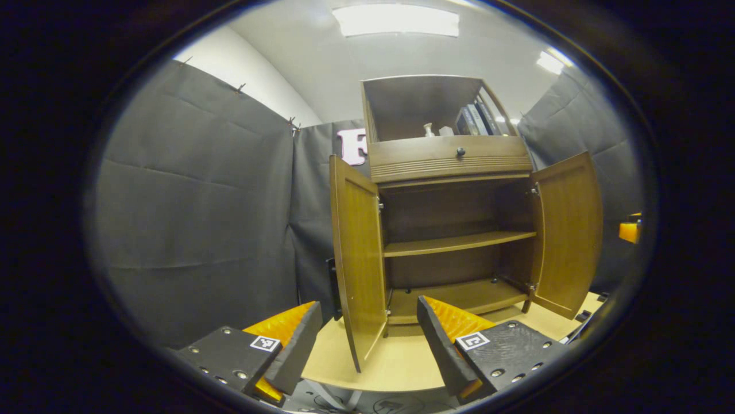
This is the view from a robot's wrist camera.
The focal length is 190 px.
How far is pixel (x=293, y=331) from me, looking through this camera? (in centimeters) 8.7 centimeters.
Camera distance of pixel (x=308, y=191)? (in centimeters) 108.7 centimeters.
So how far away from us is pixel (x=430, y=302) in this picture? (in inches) 4.9 inches.
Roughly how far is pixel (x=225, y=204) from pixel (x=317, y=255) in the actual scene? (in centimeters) 60.8 centimeters.
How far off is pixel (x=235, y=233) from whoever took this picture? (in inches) 25.8 inches.
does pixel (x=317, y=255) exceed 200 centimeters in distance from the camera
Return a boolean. False
